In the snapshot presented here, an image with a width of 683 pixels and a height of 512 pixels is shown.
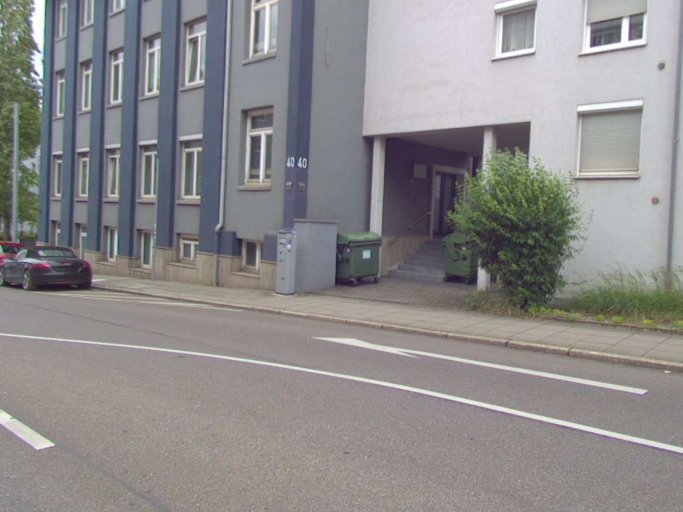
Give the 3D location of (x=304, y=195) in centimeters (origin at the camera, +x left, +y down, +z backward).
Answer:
(99, -162, -1522)

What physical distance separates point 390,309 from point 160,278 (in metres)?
11.0

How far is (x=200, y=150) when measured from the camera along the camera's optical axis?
62.1 feet

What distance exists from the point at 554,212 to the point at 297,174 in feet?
23.7

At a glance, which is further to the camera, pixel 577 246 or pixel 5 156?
pixel 5 156

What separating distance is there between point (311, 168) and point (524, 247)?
7.18 metres

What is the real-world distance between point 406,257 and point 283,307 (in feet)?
22.5

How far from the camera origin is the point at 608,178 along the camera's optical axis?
38.4ft

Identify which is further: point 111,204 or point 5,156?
point 5,156

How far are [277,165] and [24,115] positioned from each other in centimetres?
2914

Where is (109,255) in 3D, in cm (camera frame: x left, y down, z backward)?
(973, -5, -2419)

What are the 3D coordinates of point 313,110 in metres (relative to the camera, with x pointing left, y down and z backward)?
(0.75, -3.95, -15.40)

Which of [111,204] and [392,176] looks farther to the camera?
[111,204]

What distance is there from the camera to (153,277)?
20.1 m

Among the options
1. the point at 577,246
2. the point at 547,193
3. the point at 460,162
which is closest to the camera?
the point at 547,193

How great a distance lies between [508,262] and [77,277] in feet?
44.1

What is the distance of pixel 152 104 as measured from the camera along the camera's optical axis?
20868 millimetres

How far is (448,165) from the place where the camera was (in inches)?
797

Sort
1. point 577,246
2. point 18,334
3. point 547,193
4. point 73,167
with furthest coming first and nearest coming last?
point 73,167 > point 577,246 > point 547,193 > point 18,334

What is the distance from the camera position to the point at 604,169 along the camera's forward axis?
39.0ft

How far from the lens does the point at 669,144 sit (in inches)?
426

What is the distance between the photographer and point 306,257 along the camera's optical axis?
14.8 meters

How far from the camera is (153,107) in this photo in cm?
2084
